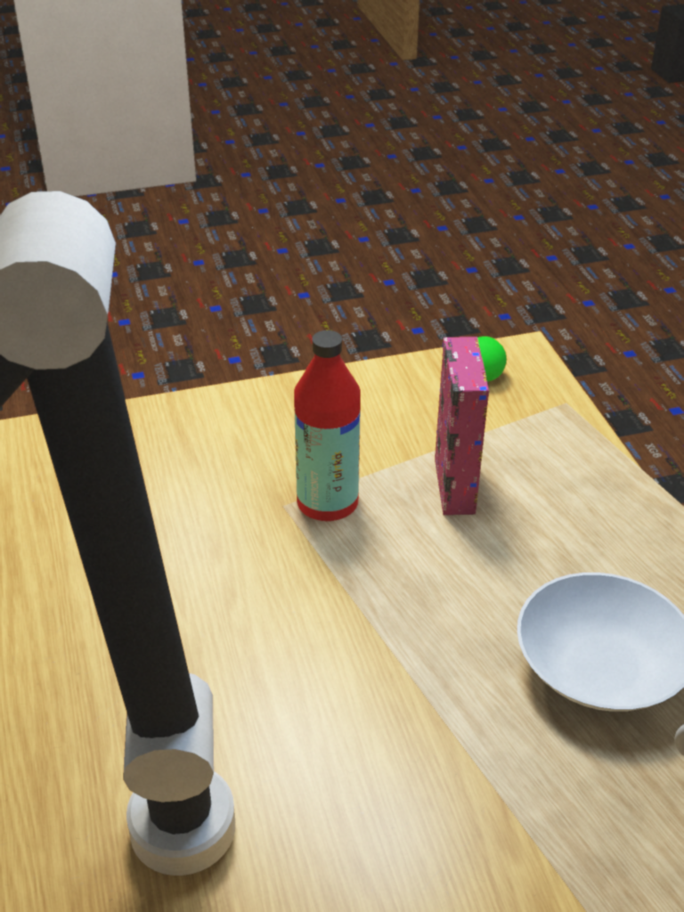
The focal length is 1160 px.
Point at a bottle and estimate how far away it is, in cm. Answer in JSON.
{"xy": [327, 433], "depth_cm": 120.1}
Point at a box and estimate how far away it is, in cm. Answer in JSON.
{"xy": [460, 425], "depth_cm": 120.7}
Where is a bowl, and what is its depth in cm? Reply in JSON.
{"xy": [604, 641], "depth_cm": 114.8}
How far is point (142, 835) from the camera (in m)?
0.949
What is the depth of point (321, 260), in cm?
308.5
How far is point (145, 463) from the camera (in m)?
1.355
